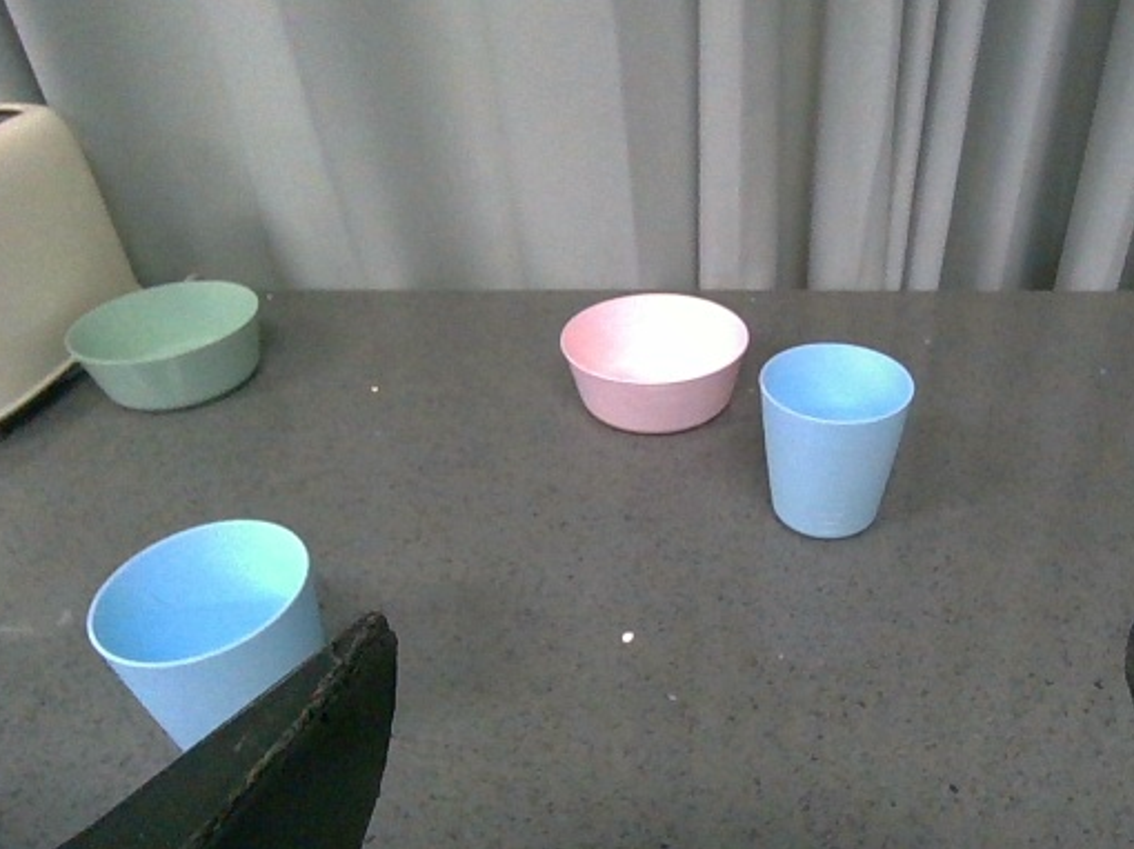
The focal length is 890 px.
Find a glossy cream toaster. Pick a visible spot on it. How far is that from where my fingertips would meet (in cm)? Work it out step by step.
Where the fingertips would meet: pixel (754, 633), depth ≈ 10.0 cm
Glossy cream toaster: pixel (50, 258), depth ≈ 60.5 cm
Forward = object depth - fingertip depth = 60.5 - 10.0 = 50.5 cm
Right of the fingertips ≈ -44.6 cm
Down from the fingertips ≈ -14.4 cm
Distance = √(forward² + right² + down²) = √(50.5² + (-44.6)² + (-14.4)²) = 68.9 cm
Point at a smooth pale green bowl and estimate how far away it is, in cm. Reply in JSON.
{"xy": [154, 363], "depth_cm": 55.6}
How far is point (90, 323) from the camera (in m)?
0.60
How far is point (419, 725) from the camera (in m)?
0.37
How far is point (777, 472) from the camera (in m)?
0.46
